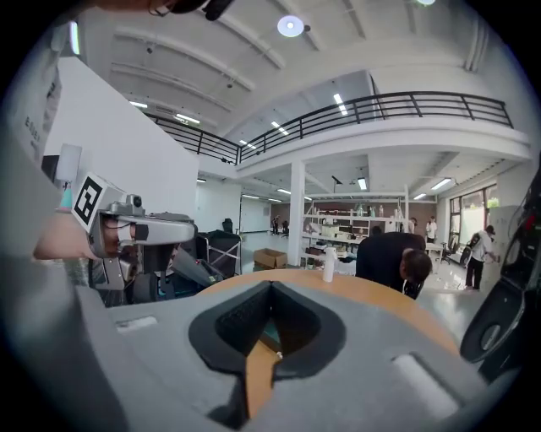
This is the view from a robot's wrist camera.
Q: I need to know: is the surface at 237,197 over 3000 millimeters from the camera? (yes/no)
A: Yes
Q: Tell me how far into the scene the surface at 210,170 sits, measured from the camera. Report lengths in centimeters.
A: 360.1
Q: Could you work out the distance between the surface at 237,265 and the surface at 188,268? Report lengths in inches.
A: 52.5
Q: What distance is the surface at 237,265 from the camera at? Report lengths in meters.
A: 1.785
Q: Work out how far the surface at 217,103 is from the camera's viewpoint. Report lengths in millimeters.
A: 4295
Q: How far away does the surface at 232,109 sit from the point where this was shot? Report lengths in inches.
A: 187.3
